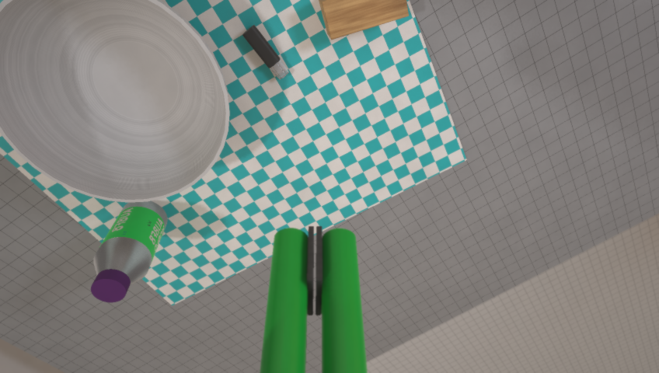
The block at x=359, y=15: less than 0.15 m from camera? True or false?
False.
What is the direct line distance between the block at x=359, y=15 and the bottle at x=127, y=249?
Around 0.310 m.
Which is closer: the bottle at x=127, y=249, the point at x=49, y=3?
The point at x=49, y=3.
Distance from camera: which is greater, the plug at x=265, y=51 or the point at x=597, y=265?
The point at x=597, y=265.
